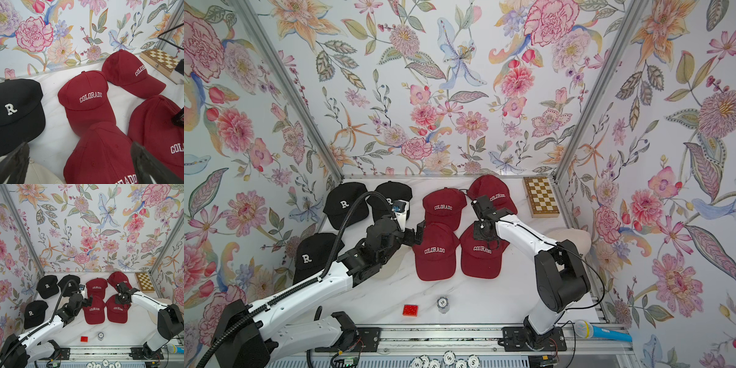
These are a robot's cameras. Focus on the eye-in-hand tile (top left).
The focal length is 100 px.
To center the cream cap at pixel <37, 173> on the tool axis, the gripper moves 82 mm left and 136 mm down.
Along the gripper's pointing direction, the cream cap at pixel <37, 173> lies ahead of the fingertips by 46 mm.
